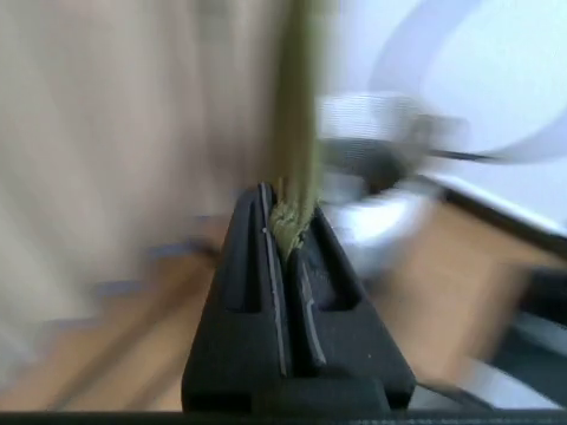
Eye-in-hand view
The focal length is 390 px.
<question>How much distance separates the camera from the spot at <458, 224>?</question>
<answer>It's roughly 1.4 m from the lens.</answer>
<question>distance the spot at <458, 224> and the spot at <478, 162></question>
<answer>The distance is about 0.2 m.</answer>
<question>Work out whether the spot at <18, 142> or the spot at <478, 162> is the more distant one.</question>
<answer>The spot at <478, 162> sits farther back.</answer>
